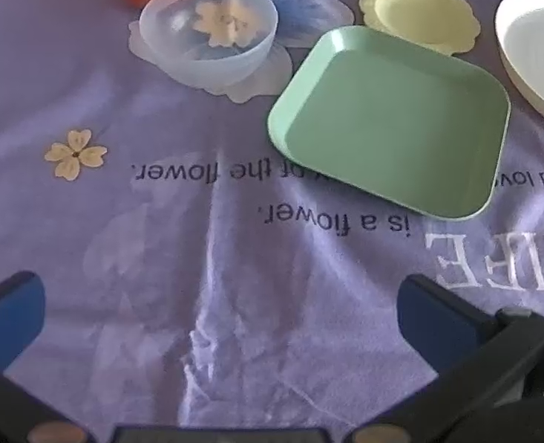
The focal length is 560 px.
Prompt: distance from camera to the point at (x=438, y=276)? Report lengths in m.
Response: approx. 0.286 metres

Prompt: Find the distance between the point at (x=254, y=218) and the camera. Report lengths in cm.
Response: approx. 30.4 centimetres

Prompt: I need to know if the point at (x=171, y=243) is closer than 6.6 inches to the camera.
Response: no

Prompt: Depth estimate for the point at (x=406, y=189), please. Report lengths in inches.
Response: approx. 12.6 inches

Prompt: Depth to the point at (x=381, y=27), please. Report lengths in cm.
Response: approx. 39.2 centimetres

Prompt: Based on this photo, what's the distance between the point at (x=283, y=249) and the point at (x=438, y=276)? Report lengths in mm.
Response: approx. 85 millimetres

